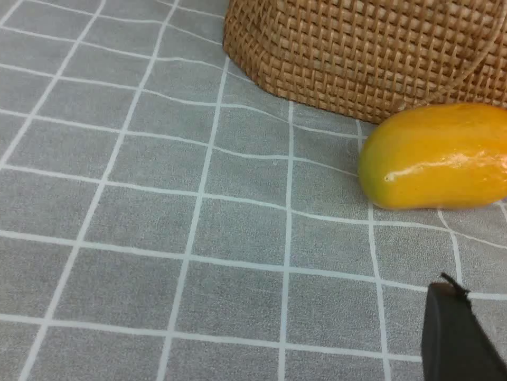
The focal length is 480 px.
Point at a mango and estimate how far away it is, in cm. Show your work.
Location: (445, 155)
Edge pixels: (444, 104), (446, 207)
Apparent size = √((446 − 444)² + (207 − 104)²) = 103 px
Real size ≈ 6.0 cm
Distance from the camera = focal length × real size / apparent size = 480 × 6.0 / 103 = 28.0 cm
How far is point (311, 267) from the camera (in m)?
0.24
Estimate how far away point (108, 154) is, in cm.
25.7
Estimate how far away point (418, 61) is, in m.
0.29
